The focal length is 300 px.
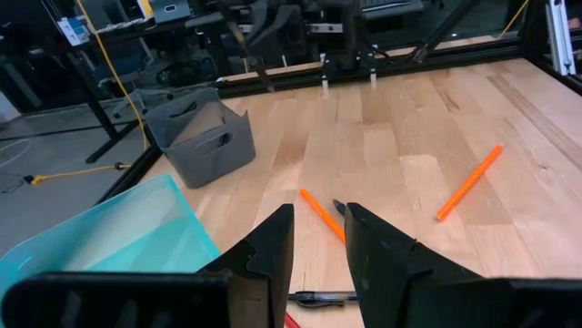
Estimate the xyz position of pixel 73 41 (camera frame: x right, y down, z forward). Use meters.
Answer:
(-1.513, -0.862, 1.999)

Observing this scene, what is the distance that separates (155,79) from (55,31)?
1.658 metres

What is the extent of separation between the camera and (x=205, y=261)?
338 millimetres

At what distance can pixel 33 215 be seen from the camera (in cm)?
217.4

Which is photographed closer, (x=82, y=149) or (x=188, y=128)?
(x=188, y=128)

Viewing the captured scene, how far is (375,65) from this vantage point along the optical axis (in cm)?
64.9

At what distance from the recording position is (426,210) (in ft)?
1.089

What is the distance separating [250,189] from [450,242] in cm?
26.4

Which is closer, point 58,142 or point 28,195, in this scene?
point 28,195

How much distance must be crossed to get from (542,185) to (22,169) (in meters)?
3.947

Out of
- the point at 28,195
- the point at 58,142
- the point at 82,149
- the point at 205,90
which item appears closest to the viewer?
the point at 205,90

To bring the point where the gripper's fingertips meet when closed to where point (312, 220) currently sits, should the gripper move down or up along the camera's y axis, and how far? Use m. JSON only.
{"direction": "down", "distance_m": 0.045}

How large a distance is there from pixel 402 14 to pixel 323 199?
2.542ft

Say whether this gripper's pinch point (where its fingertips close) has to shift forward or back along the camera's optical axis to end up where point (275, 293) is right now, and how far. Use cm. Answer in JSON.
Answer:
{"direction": "back", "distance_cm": 4.7}

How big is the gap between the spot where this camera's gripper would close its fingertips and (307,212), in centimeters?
26.3

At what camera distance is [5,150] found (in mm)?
3389

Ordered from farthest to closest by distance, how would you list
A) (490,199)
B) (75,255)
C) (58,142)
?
(58,142) > (75,255) > (490,199)

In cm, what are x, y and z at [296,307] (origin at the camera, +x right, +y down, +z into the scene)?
(0.3, 13.0, 27.3)

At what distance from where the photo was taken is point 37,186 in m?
2.536

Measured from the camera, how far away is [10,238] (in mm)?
1991

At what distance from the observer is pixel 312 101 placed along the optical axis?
0.630 meters

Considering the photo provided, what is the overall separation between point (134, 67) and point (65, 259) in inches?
147.84

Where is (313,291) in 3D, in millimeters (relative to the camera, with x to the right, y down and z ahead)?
(18, 116, 276)

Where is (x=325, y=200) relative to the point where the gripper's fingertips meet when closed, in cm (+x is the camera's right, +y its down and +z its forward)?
(3.0, 2.4, 27.0)

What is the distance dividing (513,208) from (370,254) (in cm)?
31.3

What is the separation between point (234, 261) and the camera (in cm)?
6.4

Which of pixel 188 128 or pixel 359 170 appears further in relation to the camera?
pixel 188 128
